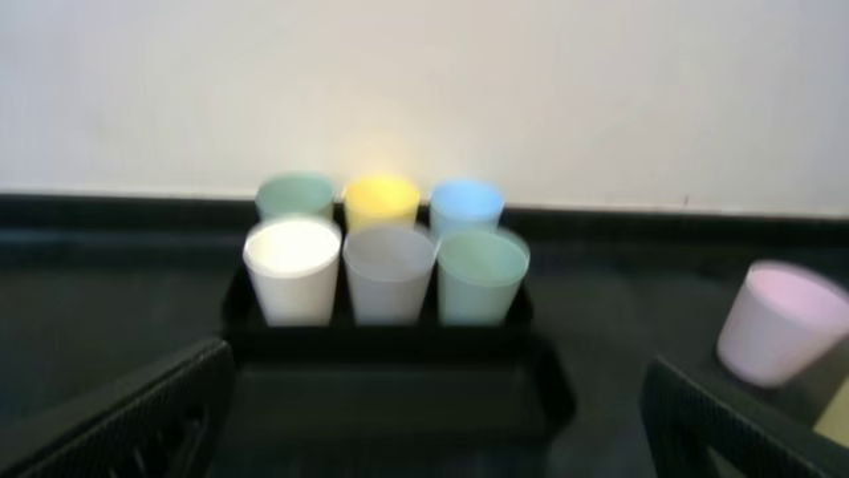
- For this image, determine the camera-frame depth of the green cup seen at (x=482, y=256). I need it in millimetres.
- The camera is 378 millimetres from the green cup seen at (x=482, y=256).
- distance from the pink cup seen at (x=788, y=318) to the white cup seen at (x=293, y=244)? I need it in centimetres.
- I get 39.5 centimetres.
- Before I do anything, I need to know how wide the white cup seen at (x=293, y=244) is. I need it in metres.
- Somewhere near 0.065 metres.
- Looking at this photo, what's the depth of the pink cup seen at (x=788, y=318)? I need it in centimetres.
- Approximately 32.7 centimetres.
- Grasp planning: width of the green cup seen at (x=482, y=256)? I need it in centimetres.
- I'd put it at 6.4 centimetres.
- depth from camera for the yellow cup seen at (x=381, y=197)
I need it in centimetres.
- 44.2 centimetres from the camera.
